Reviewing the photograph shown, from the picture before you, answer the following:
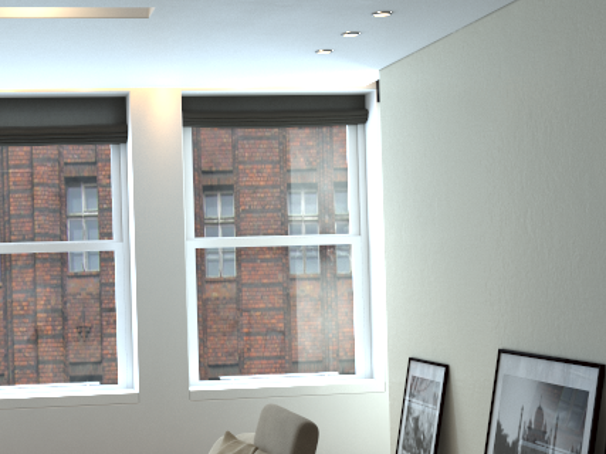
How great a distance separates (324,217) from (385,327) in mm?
1033

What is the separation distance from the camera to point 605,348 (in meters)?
5.96

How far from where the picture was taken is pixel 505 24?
274 inches

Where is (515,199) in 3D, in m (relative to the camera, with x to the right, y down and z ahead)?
(1.13, -0.15, 6.88)

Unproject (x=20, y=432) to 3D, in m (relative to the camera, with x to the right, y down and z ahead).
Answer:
(-2.13, 1.55, 9.34)

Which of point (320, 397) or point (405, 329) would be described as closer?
point (405, 329)

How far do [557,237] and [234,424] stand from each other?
13.3 feet

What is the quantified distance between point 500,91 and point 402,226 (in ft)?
6.01

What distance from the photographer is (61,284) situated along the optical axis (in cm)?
978

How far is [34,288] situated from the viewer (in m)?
9.73

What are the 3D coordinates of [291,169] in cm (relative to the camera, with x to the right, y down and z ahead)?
(-10, -47, 1032)

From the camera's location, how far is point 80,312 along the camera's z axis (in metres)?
9.81

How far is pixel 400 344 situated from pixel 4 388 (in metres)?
3.13

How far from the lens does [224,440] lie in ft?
20.8

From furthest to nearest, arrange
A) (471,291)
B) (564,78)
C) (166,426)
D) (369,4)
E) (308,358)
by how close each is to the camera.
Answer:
(308,358), (166,426), (471,291), (369,4), (564,78)

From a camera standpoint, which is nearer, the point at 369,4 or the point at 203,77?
the point at 369,4

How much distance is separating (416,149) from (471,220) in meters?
1.04

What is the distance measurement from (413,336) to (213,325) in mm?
2137

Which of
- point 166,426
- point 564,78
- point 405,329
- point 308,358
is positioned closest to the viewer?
point 564,78

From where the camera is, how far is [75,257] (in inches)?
387

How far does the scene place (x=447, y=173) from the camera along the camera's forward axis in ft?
25.7

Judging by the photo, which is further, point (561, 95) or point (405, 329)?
point (405, 329)

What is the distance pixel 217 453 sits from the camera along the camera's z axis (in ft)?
20.3
